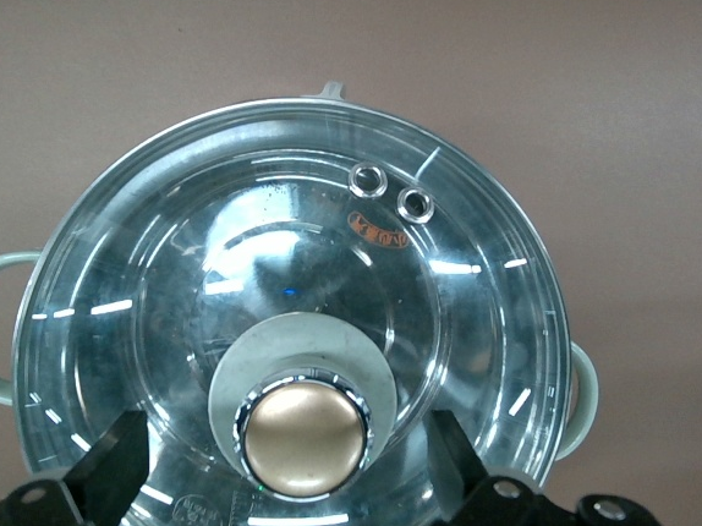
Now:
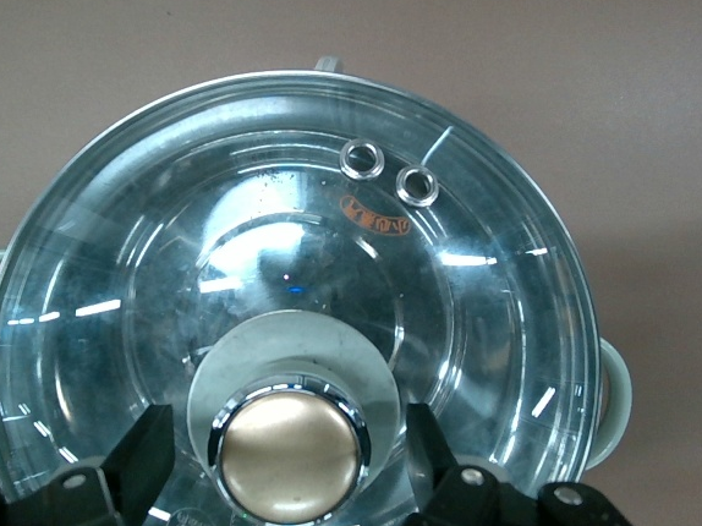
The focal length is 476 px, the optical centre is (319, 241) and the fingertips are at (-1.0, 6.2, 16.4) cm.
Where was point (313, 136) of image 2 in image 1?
[318, 154]
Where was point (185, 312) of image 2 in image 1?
[191, 311]
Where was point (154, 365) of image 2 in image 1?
[161, 361]
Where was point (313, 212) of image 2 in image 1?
[314, 221]
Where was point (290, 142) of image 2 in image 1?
[292, 156]
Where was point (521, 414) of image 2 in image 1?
[501, 407]
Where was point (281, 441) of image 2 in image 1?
[298, 424]
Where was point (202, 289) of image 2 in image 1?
[207, 290]
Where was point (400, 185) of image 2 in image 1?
[400, 203]
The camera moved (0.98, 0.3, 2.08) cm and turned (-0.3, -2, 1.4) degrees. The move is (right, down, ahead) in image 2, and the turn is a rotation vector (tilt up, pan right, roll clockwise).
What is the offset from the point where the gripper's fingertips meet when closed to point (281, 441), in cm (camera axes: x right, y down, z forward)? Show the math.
Match in image 1: (298, 424)
Lens distortion: small
Without the rotation = (298, 424) rotated by (0.3, 2, -1.4) degrees = (319, 421)
Disparity in x = 319 - 281 = 38 px
Pixels from centre = 319 - 319 = 0 px
Depth = (focal length × move right - pixels from centre × move ahead) / disparity = (476 × 0.98 - 0 × 2.08) / 38 = (466.48 - 0) / 38 = 466.48 / 38 = 12.3 cm
Right of the camera = (x - centre x) × depth / focal length = (281 - 319) × 12.3 / 476 = -1.0 cm
Down from the camera = (y - centre y) × depth / focal length = (441 - 241) × 12.3 / 476 = 5.2 cm
From the fingertips = (right, down, depth) - fingertips = (-1.0, 5.2, 12.3) - (-1.0, 6.2, 16.4) = (0.0, -1.0, -4.1) cm
Is that point where the fingertips would close? maybe
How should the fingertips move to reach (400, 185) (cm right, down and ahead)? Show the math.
Match in image 1: (400, 203)
Lens distortion: small
Without the rotation = (400, 203) rotated by (0.3, 2, -1.4) degrees = (416, 198)
Disparity in x = 416 - 400 = 16 px
Pixels from centre = 416 - 319 = 97 px
Depth = (focal length × move right - pixels from centre × move ahead) / disparity = (476 × 0.98 - 97 × 2.08) / 16 = (466.48 - 201.76) / 16 = 264.72 / 16 = 16.5 cm
Right of the camera = (x - centre x) × depth / focal length = (400 - 319) × 16.5 / 476 = 2.8 cm
Down from the camera = (y - centre y) × depth / focal length = (185 - 241) × 16.5 / 476 = -1.9 cm
From the fingertips = (right, down, depth) - fingertips = (2.8, -1.9, 16.5) - (-1.0, 6.2, 16.4) = (3.8, -8.1, 0.1) cm
Is that point where the fingertips would close? no
